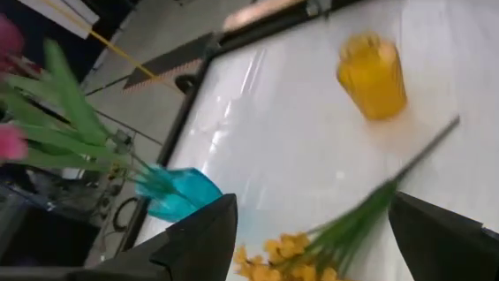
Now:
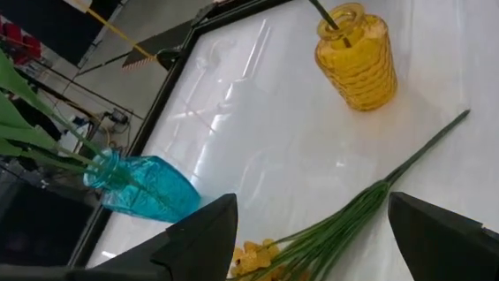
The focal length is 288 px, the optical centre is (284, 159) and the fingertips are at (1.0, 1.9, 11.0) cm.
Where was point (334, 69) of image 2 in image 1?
[352, 85]
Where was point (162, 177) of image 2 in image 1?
[200, 186]
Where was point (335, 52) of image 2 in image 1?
[353, 71]
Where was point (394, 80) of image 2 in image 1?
[403, 94]
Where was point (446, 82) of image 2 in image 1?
[439, 94]
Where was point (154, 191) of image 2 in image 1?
[194, 199]
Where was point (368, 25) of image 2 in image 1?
[382, 48]
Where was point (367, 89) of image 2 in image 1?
[381, 101]
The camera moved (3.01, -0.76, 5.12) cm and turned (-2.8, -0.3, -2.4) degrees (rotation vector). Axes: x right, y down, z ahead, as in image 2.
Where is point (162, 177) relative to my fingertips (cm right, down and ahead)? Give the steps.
Same point in image 1: (200, 186)
Lens distortion: small
Without the rotation = (200, 186) rotated by (2.8, 0.3, 2.4) degrees = (201, 168)
Parallax in x = 201 - 162 = 39 px
Pixels from centre = 201 - 284 = -83 px
Depth = (focal length * move right - pixels from centre * move ahead) / parallax = (288 * 3.01 - (-83) * 5.12) / 39 = (866.88 - (-424.96)) / 39 = 1291.84 / 39 = 33.1 cm
Right of the camera = (x - centre x) * depth / focal length = (162 - 284) * 33.1 / 288 = -14.0 cm
Down from the camera = (y - centre y) * depth / focal length = (177 - 159) * 33.1 / 288 = 2.1 cm
Offset = (right, down, depth) - fingertips = (-14.0, 2.1, 33.1) - (1.0, 1.9, 11.0) = (-15.0, 0.2, 22.1) cm
Would closing now pinch that exact spot? no
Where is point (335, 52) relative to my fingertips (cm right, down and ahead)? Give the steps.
Same point in image 1: (353, 71)
Lens distortion: small, but the parallax is too slight for a reliable depth
Estimated depth ~ 26.4 cm
Right of the camera = (x - centre x) * depth / focal length = (335 - 284) * 26.4 / 288 = 4.7 cm
Down from the camera = (y - centre y) * depth / focal length = (52 - 159) * 26.4 / 288 = -9.8 cm
Offset = (right, down, depth) - fingertips = (4.7, -9.8, 26.4) - (1.0, 1.9, 11.0) = (3.7, -11.7, 15.4) cm
Would closing now pinch that exact spot? no
